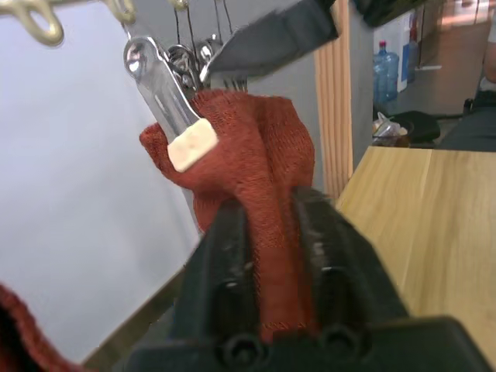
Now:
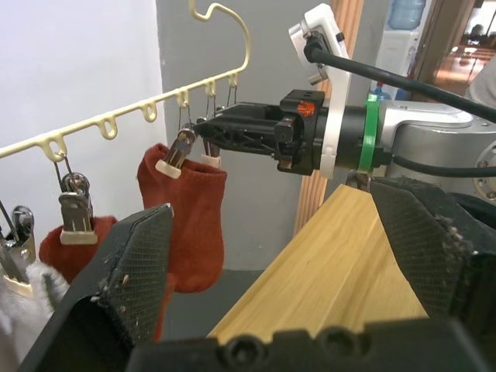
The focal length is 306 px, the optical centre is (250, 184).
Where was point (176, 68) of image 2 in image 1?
hidden
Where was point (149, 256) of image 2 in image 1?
on the gripper
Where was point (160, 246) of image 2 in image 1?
on the gripper
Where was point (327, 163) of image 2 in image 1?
moved
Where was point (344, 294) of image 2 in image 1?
[414, 279]
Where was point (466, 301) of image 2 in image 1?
on the gripper
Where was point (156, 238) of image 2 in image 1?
on the gripper
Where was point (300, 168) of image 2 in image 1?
moved
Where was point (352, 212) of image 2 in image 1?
[392, 175]
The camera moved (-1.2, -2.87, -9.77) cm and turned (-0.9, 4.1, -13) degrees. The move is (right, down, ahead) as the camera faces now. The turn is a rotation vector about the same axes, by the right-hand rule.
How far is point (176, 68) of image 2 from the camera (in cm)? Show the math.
Match in image 1: hidden, so can't triangulate
Depth by eye: about 80.0 cm
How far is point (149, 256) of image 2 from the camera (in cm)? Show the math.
Match in image 1: it moves with the camera, so can't triangulate
Depth by eye: about 8.3 cm
